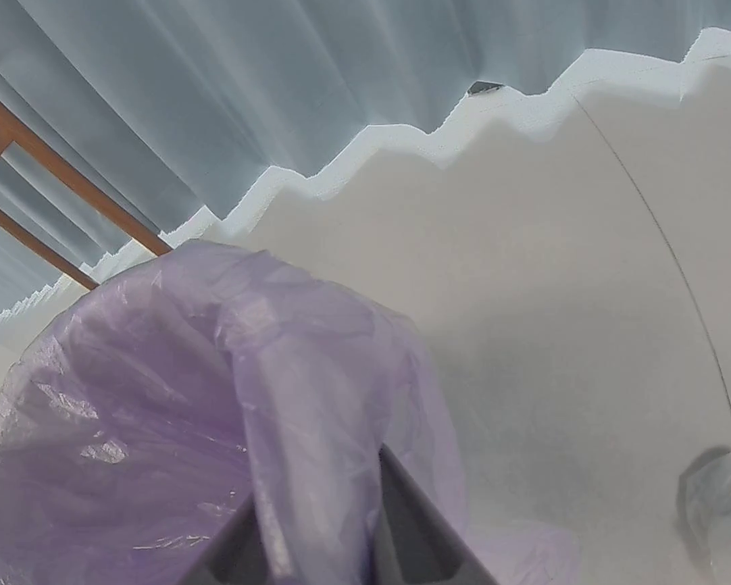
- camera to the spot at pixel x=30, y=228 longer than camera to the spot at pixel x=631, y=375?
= Yep.
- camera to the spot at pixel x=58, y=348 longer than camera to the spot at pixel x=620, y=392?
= Nope.
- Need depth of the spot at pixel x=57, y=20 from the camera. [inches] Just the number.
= 11.4
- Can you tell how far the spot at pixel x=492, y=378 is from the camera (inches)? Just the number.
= 10.6
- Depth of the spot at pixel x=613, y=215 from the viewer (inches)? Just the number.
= 11.9
